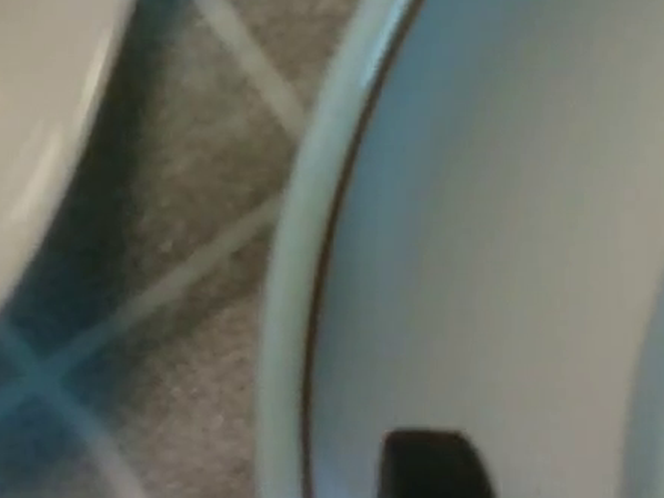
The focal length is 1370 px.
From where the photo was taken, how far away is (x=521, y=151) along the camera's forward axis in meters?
0.148

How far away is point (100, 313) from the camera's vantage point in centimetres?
14.7

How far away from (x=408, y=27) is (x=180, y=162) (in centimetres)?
2.7

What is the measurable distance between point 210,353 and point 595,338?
1.68 inches

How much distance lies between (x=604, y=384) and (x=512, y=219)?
0.074 feet

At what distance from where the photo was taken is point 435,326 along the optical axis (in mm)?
151

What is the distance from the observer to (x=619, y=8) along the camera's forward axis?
0.146 meters

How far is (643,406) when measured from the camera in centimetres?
15.8

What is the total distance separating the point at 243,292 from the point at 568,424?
40mm

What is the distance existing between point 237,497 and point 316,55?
0.166ft

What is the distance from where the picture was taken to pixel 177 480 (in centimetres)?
15.3

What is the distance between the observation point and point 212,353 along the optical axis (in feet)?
0.492

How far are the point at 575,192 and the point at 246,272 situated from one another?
3.7 centimetres

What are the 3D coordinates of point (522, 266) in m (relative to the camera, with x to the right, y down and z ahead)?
(0.021, 0.002, 0.152)

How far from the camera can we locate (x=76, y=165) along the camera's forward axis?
0.438ft

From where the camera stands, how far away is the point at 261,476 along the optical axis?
0.486 ft

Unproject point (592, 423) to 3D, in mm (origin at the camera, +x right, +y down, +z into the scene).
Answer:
(29, 20, 159)

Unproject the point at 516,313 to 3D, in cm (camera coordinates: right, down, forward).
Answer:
(2.0, 0.7, 15.3)
